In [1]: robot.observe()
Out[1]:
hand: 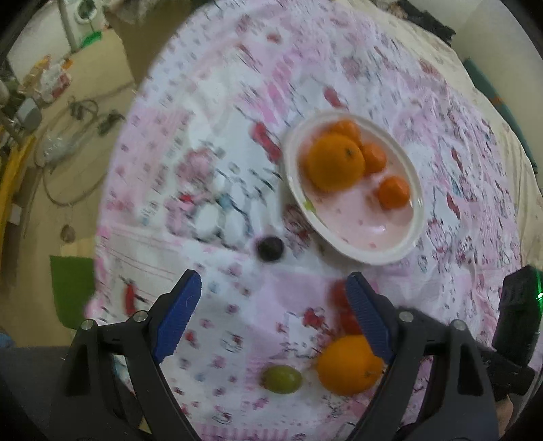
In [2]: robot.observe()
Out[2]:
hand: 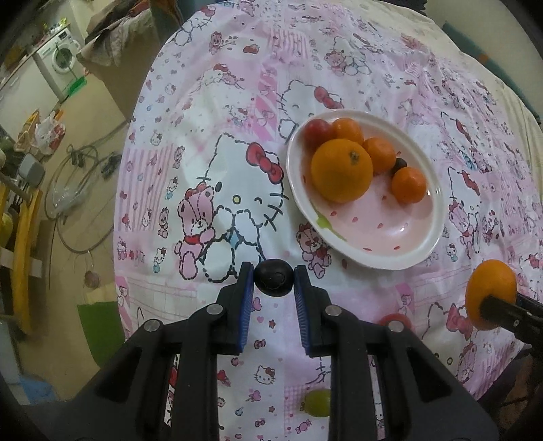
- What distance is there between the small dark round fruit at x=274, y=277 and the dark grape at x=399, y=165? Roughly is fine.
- ~21 cm
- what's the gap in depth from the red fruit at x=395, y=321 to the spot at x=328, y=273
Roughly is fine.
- ~11 cm
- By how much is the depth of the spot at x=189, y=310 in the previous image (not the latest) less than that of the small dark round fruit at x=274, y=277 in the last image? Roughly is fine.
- 2 cm
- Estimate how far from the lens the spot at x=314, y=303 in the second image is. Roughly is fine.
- ~8 cm
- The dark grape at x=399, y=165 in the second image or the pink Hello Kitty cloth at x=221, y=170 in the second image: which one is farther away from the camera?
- the dark grape
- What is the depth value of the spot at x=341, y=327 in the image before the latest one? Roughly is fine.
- ~18 cm
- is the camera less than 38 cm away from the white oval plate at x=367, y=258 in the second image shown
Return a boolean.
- true
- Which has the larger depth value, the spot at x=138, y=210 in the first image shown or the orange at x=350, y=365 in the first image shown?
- the spot at x=138, y=210 in the first image shown
